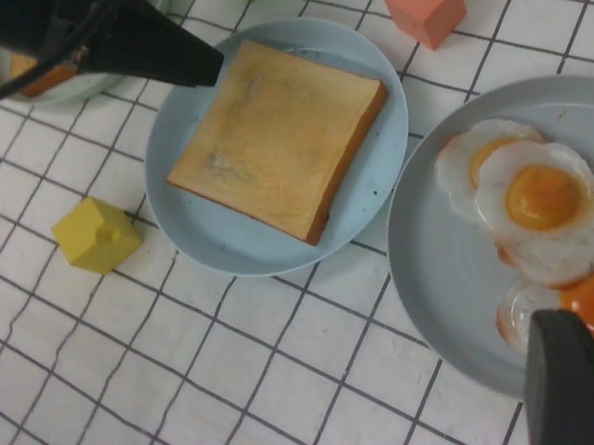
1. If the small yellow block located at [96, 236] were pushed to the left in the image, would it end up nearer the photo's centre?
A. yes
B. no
B
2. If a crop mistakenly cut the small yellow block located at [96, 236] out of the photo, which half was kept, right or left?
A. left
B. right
B
